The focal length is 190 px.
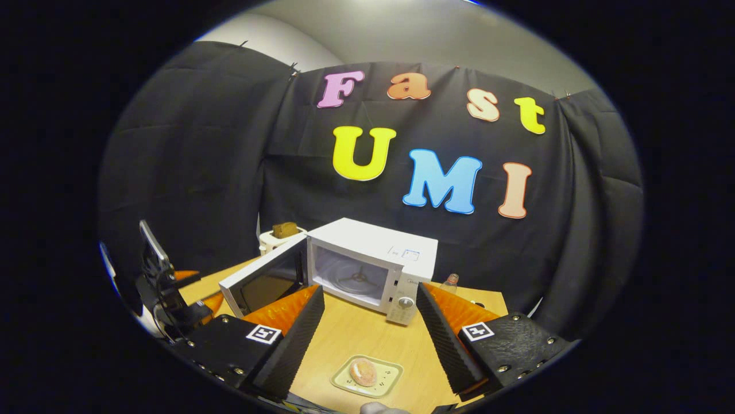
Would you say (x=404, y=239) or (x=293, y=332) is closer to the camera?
(x=293, y=332)

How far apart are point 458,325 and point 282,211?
1072 millimetres

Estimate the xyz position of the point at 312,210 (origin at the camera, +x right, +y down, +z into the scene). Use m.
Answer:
(-0.309, -0.005, 0.988)

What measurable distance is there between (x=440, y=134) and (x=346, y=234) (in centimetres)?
66.3

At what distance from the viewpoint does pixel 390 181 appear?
86.8 cm

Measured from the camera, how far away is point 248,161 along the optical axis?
91.5cm

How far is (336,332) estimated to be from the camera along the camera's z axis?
1.344 feet

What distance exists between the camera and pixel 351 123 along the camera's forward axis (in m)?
0.876

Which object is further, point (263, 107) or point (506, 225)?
point (263, 107)

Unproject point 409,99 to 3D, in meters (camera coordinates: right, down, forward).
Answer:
(0.211, -0.646, 0.761)

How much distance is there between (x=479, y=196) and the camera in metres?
0.737

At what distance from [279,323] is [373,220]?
2.782 ft

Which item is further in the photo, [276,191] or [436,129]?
[276,191]

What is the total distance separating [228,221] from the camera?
931 millimetres

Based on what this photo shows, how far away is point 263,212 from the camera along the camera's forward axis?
1.005 meters

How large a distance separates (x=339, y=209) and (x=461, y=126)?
79.3 cm

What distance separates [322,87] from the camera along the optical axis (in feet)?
2.836
